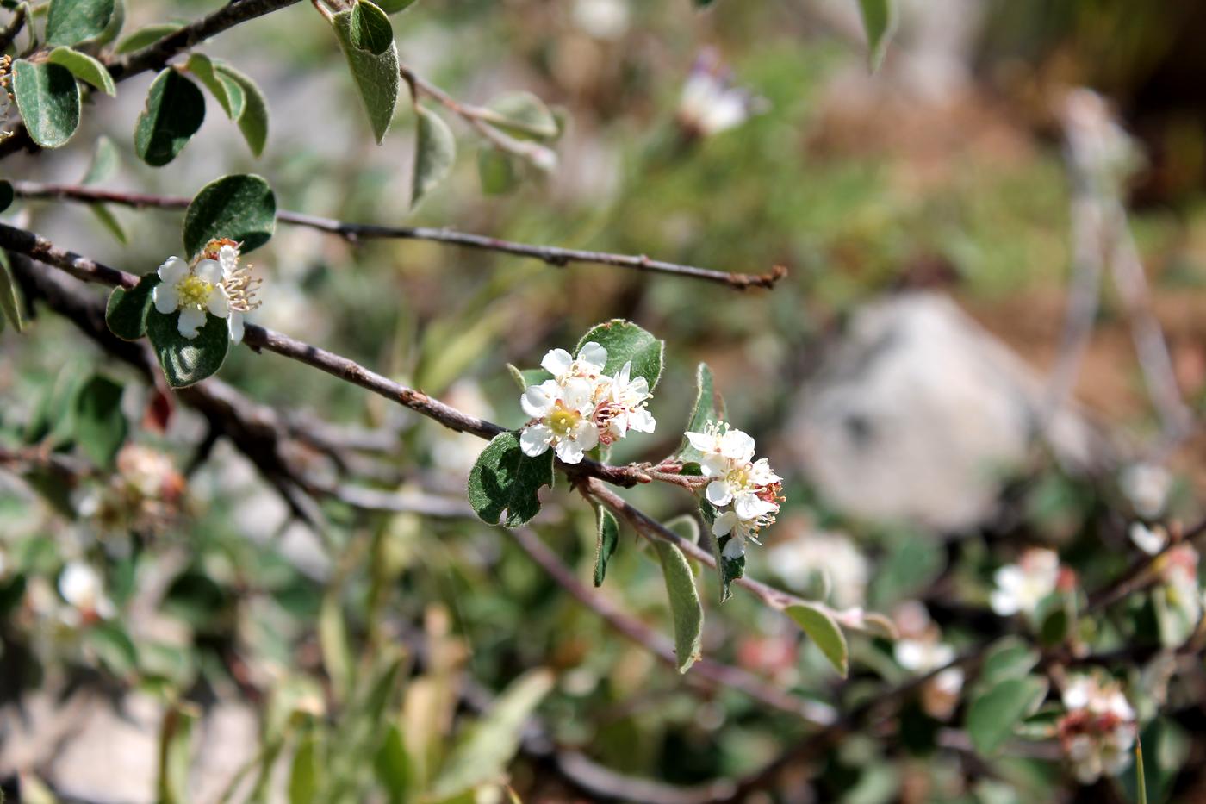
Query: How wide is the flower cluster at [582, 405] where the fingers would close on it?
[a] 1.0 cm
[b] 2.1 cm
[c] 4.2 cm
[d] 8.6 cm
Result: b
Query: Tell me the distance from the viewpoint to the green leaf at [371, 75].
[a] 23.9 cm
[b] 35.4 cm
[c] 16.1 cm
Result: a
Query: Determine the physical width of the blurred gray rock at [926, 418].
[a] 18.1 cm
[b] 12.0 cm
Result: b
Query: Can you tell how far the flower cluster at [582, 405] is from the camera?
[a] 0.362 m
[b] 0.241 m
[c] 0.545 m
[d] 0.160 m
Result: b
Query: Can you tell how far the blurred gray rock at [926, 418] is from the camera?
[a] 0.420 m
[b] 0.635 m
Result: b
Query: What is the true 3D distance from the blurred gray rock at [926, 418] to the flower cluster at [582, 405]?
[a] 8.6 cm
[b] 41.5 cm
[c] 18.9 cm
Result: b
